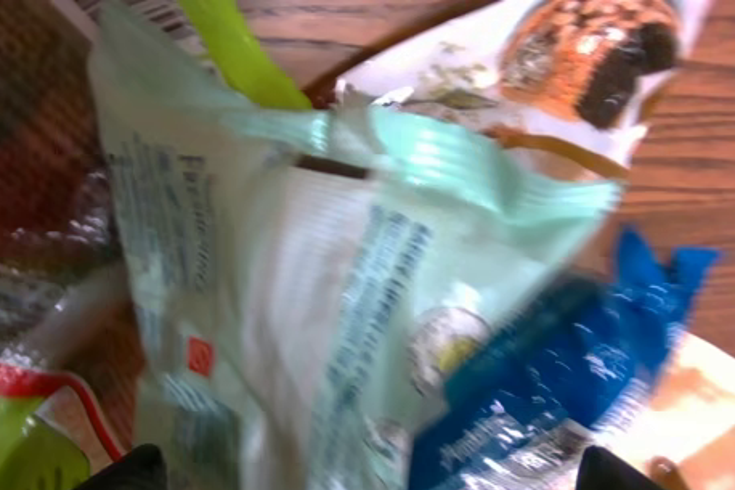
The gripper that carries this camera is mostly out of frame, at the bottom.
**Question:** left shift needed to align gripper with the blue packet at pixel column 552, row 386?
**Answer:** No

